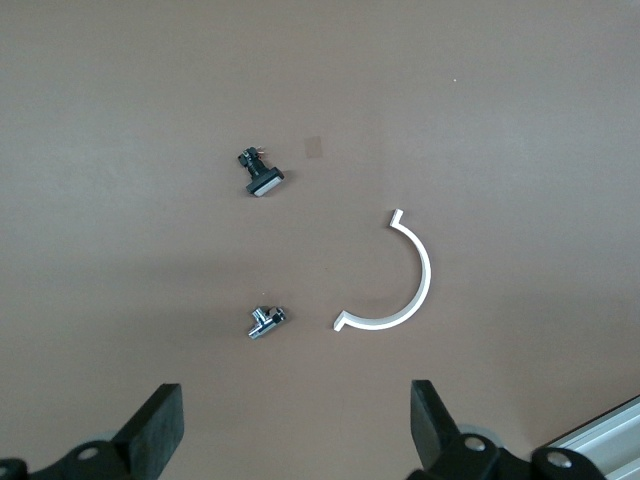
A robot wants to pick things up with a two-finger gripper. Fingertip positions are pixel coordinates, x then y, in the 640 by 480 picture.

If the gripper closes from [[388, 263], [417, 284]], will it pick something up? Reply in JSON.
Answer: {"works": false, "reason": "misses"}

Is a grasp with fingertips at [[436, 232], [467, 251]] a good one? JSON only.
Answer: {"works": false, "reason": "misses"}

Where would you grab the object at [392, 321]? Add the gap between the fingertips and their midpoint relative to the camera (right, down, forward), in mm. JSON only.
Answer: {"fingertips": [[408, 291], [428, 301]], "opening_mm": 31, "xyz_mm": [138, 76, 559]}

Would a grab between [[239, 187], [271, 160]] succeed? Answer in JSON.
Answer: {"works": true}

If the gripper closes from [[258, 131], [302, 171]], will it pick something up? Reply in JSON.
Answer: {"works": false, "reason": "misses"}

